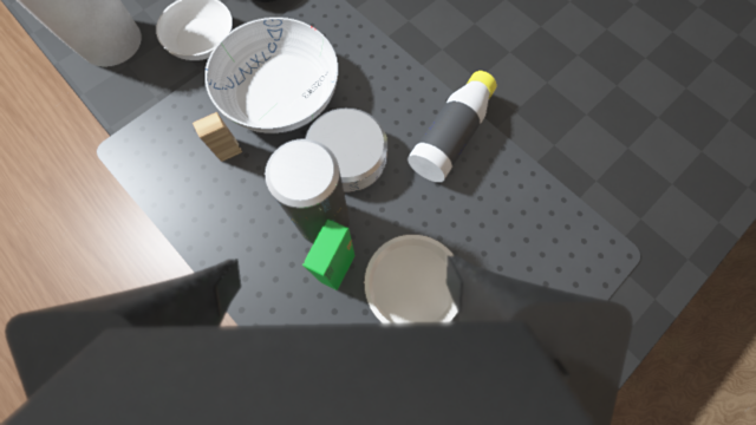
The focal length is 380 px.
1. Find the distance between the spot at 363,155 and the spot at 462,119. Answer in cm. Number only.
10.8
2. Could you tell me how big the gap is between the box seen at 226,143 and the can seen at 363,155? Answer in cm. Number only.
7.5
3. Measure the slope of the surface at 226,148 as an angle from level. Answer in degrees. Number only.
90
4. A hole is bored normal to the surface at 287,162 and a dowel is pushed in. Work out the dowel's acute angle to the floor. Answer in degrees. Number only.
90
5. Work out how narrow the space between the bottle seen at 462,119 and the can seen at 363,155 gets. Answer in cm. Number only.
2.3
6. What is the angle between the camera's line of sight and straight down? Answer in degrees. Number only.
17
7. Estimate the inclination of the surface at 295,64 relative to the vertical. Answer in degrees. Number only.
89
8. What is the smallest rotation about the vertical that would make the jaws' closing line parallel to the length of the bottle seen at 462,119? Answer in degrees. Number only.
56
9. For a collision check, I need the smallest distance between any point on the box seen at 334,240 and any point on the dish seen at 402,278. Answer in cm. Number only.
1.8
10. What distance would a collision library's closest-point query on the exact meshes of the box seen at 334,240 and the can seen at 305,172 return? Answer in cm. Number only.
0.6
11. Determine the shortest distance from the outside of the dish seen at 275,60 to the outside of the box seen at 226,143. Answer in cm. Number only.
0.6
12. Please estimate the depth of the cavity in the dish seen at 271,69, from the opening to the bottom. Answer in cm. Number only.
3.5
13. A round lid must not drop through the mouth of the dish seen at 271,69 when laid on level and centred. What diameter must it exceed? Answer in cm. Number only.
13.8
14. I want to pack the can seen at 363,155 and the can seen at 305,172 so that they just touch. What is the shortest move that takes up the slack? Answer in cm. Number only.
0.9
